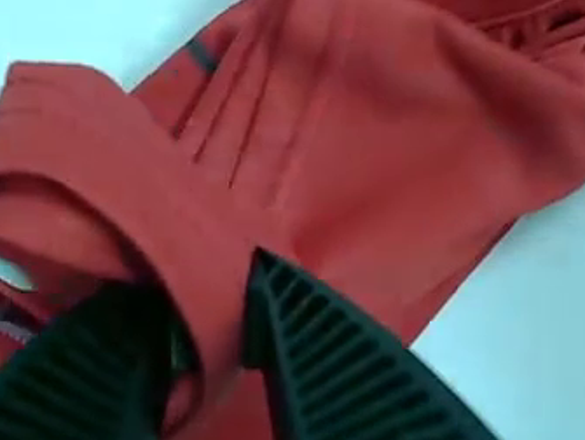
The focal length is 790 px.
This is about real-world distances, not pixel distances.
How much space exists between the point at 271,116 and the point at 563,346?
12.3 cm

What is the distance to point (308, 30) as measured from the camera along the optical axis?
7.37 inches

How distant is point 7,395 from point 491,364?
18.5cm

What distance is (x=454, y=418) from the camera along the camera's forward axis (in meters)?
0.093

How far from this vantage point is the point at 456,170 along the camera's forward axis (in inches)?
7.85

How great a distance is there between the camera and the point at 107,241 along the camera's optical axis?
0.389 ft

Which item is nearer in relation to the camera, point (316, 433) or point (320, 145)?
point (316, 433)

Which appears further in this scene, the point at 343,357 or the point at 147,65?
the point at 147,65

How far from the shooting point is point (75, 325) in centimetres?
10.8

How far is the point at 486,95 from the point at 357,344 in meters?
0.106

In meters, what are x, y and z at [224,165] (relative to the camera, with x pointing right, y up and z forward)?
(-0.016, 0.013, 0.190)

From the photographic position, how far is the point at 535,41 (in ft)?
0.657

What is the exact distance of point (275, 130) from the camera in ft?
0.624

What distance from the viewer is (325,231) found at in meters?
0.195

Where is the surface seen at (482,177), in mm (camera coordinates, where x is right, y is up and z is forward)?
(48, 11, 201)

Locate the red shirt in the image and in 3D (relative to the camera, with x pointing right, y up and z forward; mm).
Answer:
(402,117), at (27, 25, 193)

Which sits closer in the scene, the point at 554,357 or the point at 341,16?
the point at 341,16

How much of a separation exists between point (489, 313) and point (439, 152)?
0.071 m
